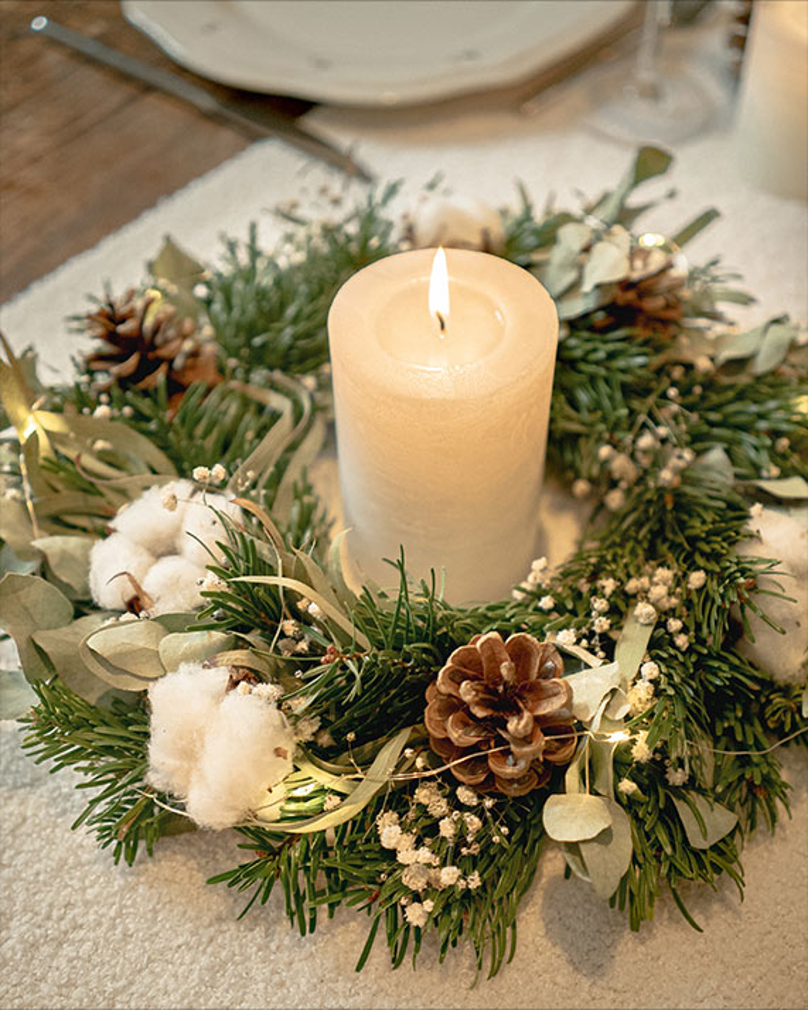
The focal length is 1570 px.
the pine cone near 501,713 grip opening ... 4.1 centimetres
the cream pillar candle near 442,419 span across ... 6.4 centimetres
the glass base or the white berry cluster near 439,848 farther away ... the glass base
